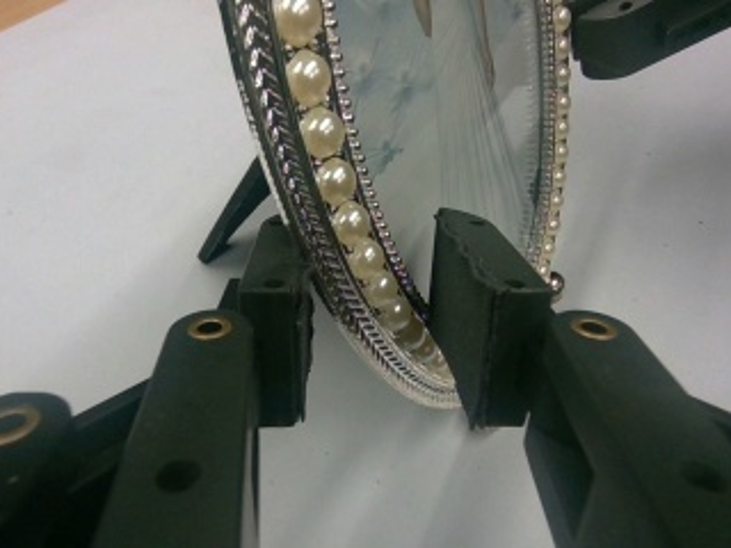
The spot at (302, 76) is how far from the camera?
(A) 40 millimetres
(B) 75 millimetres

(B)

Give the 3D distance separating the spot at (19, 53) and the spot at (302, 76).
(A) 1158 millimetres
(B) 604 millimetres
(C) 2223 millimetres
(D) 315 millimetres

(D)

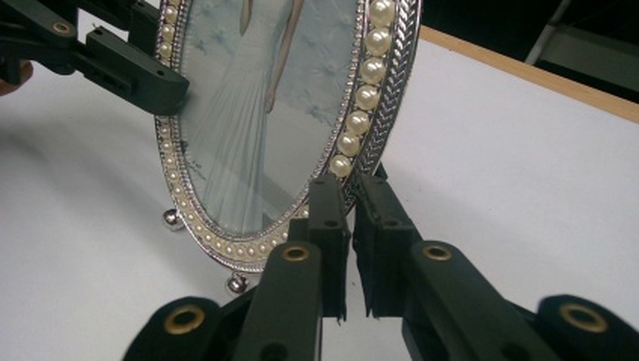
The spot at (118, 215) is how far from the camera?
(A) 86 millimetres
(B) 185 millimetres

(B)

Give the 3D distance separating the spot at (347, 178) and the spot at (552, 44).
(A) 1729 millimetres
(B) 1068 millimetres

(A)

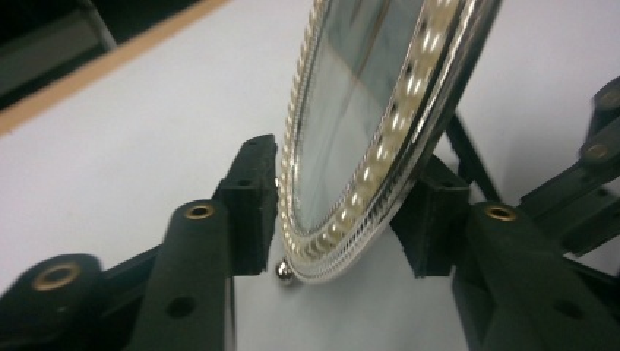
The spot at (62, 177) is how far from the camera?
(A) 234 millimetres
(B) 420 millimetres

(A)

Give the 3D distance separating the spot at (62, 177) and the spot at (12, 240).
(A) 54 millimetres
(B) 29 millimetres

(A)

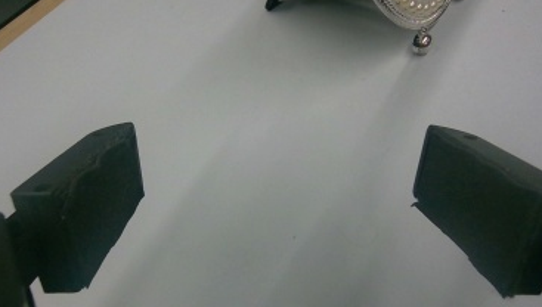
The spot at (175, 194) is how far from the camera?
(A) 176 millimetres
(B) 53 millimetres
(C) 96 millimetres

(A)

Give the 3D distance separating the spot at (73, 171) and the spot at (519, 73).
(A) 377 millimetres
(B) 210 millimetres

(B)

